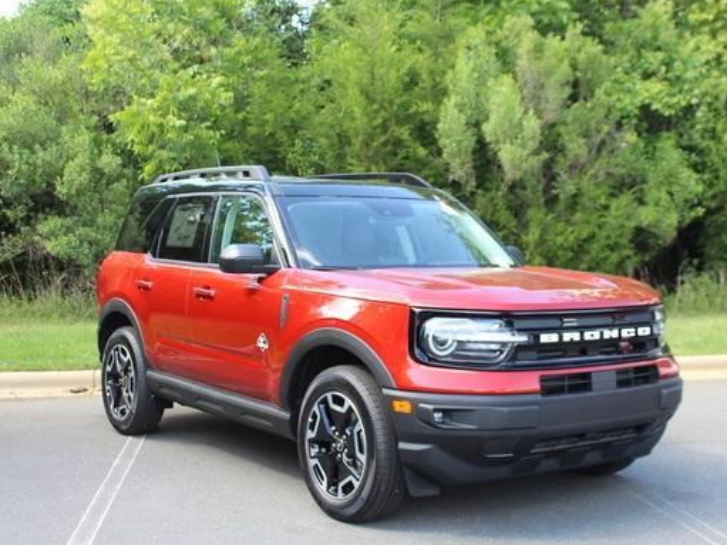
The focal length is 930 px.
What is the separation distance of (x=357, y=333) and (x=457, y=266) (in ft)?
3.97

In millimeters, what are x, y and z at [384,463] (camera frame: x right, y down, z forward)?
(109, 971, 4738)

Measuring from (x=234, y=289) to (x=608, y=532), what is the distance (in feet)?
8.81

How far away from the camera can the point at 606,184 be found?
14.6 meters

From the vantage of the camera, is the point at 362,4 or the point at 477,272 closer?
the point at 477,272

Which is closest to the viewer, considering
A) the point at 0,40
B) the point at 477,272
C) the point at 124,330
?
the point at 477,272

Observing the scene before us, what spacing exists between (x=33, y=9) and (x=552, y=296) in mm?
35897

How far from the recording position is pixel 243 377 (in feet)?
19.2

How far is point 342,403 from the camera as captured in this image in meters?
5.07

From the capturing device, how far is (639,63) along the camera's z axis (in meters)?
16.0

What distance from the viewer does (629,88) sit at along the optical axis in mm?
15427

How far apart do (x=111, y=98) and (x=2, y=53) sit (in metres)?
2.29

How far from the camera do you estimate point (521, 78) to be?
1453cm

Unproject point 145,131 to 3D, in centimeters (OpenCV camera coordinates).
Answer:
(-327, -212, 1405)

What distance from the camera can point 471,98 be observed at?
1414 centimetres

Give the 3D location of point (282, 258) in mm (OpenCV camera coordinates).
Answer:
(-494, -87, 5679)

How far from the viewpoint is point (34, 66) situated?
15.3m

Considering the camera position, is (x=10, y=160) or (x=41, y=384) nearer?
(x=41, y=384)

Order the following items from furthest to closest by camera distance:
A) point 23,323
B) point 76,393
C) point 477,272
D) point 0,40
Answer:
point 0,40
point 23,323
point 76,393
point 477,272

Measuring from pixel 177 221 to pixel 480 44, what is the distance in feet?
29.2

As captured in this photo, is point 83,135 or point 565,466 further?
point 83,135

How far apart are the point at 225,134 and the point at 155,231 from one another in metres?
8.22

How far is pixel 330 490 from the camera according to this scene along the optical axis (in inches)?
202
